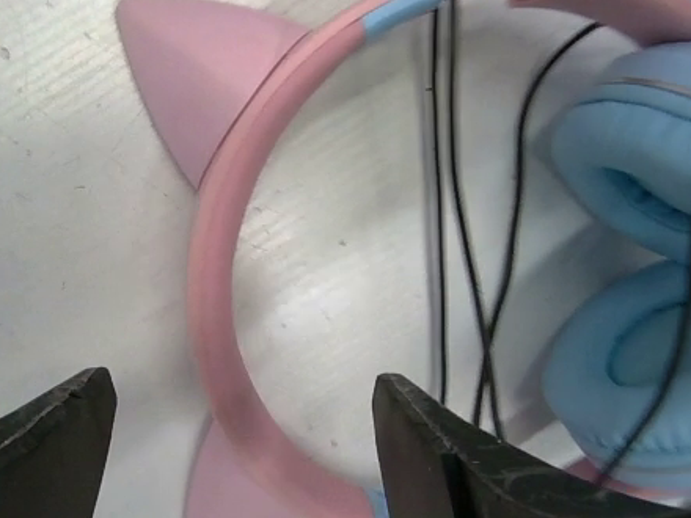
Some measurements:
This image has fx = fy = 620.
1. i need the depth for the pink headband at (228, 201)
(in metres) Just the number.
0.167
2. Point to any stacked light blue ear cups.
(660, 248)
